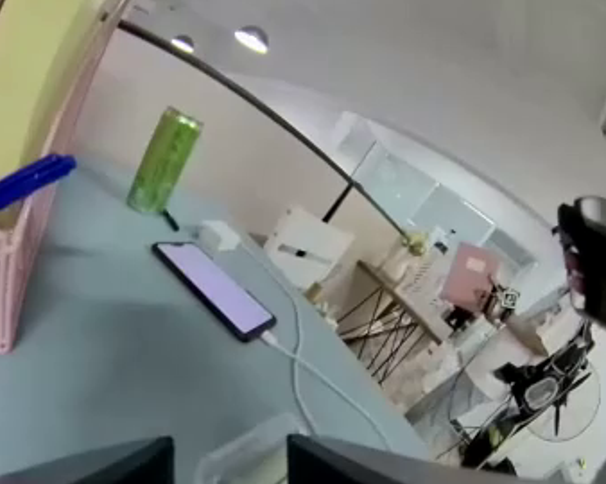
The spot at (312, 69) is at a depth of 445.6 cm.
The spot at (137, 332) is at a depth of 16.6 cm.
In the real scene, the spot at (137, 332) and the spot at (350, 366) are separated by 28.2 cm, point to point.
Of the spot at (366, 183) and the spot at (235, 285), the camera is closer to the spot at (235, 285).
Of the spot at (219, 146) and the spot at (350, 366), the camera is closer to the spot at (350, 366).
As the crow flies, the spot at (235, 285) to the spot at (219, 146) is 44.5 cm.
From where the picture was taken, the spot at (375, 72) is about 383.8 cm away.
